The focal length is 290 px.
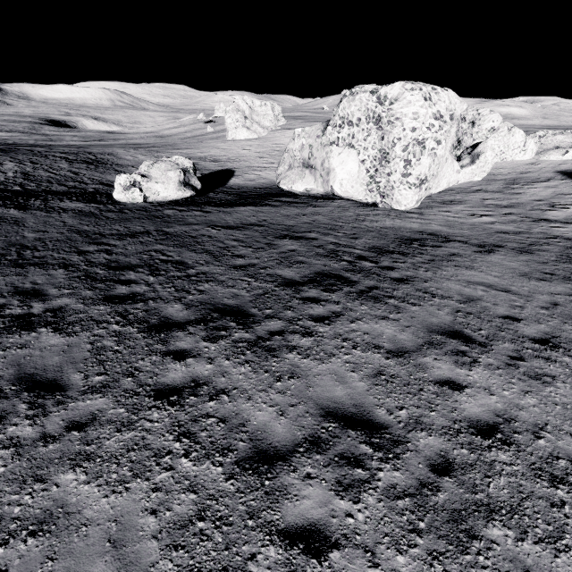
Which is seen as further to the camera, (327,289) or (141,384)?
(327,289)

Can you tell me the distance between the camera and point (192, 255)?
441 inches

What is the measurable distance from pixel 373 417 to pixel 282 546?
2.46 meters

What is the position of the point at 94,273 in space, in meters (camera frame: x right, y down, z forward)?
(-6.22, -0.39, 9.27)

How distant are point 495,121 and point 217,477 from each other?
1551 inches

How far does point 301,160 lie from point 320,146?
2.98m

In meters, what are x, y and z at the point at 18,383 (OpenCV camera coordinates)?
(-4.97, 1.82, 5.31)

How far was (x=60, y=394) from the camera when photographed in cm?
517

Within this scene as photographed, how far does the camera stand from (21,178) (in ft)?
72.0

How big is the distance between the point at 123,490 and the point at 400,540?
3706 mm

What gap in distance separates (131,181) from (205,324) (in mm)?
15445

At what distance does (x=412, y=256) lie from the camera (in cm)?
1223

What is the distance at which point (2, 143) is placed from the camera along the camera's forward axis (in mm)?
59812

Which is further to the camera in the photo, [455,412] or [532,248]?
[532,248]

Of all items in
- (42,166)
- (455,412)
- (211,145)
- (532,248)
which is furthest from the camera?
(211,145)

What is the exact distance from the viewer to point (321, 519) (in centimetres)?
376

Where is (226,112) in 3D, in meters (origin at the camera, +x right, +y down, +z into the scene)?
(-12.30, -35.97, 59.19)

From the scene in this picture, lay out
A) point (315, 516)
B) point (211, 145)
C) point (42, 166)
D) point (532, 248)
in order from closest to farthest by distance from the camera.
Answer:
point (315, 516)
point (532, 248)
point (42, 166)
point (211, 145)

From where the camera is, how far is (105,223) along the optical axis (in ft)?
46.0

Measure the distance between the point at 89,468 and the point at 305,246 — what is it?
10.5 metres

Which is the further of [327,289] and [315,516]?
[327,289]

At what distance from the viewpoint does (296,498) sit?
13.0 feet

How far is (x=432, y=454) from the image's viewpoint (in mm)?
4641
